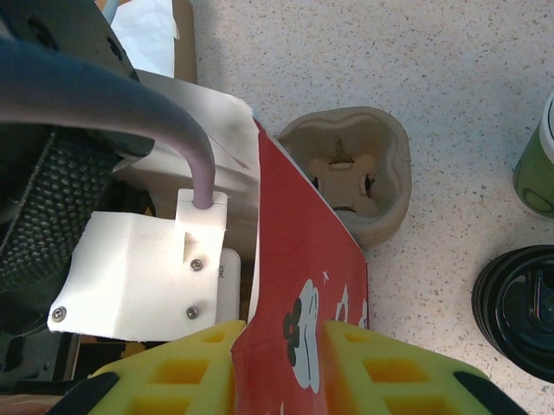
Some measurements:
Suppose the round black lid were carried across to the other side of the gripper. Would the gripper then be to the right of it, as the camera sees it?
yes
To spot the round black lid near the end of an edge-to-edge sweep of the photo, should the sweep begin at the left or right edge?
left
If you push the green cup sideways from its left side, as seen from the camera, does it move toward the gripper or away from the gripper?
away from the gripper
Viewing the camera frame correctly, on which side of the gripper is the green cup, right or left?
right
